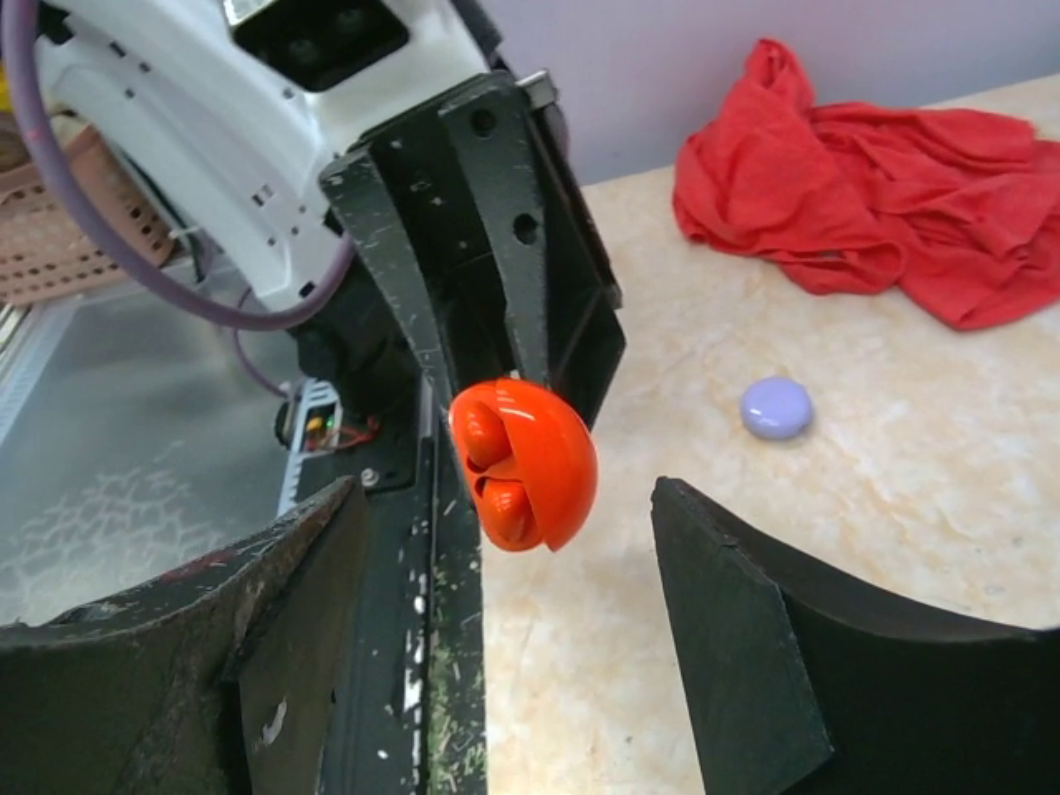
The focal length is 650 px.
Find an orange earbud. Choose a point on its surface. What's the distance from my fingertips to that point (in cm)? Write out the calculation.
Where the fingertips would meet: at (513, 491), depth ≈ 14.9 cm
Orange earbud: at (524, 446), depth ≈ 15.8 cm
Forward = object depth − fingertip depth = 15.8 − 14.9 = 0.9 cm
Right of the fingertips ≈ 0.2 cm
Down from the fingertips ≈ -1.0 cm
Distance = √(forward² + right² + down²) = √(0.9² + 0.2² + (-1.0)²) = 1.4 cm
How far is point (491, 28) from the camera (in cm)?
25.8
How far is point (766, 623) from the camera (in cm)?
8.3
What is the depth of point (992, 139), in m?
0.576
